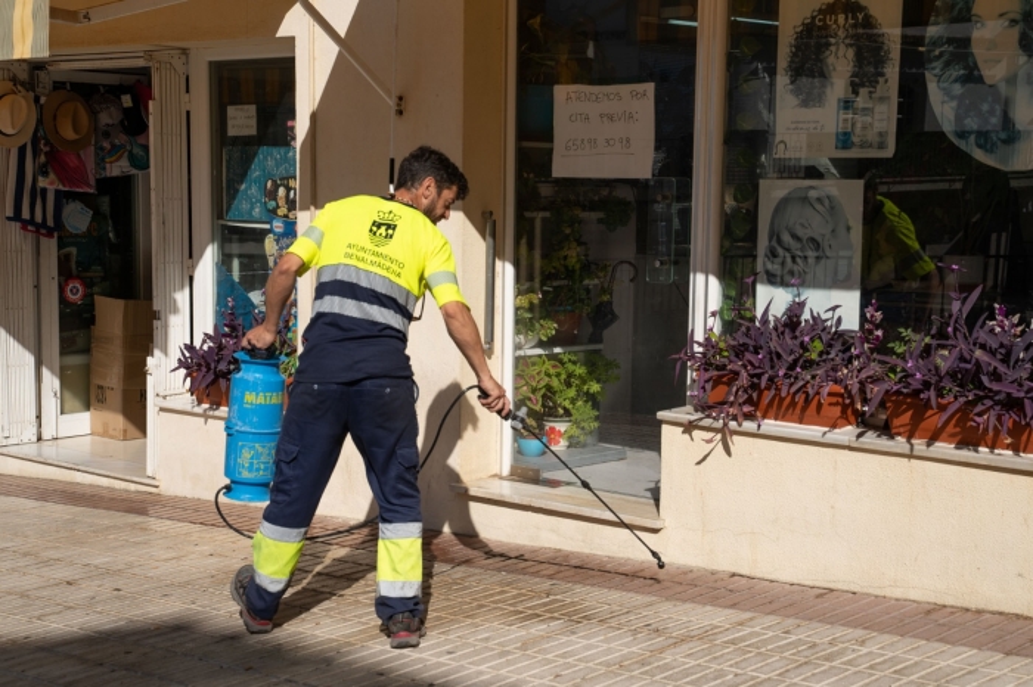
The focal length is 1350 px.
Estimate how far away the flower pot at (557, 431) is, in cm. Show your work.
Edges: (557, 418), (557, 449)
True size: about 18.0 cm
Size in pixels = 449 - 418 = 31 px
Distance from the camera = focal length * true size / size in pixels = 1350 * 18.0 / 31 = 783.9 cm
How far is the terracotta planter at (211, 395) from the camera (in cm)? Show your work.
Edges: (193, 394), (229, 394)
True size: about 22.9 cm
Size in pixels = 229 - 193 = 36 px
Distance from the camera = focal length * true size / size in pixels = 1350 * 22.9 / 36 = 858.7 cm
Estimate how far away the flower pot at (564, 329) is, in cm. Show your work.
Edges: (565, 310), (565, 346)
True size: about 20.1 cm
Size in pixels = 346 - 310 = 36 px
Distance from the camera = focal length * true size / size in pixels = 1350 * 20.1 / 36 = 753.8 cm
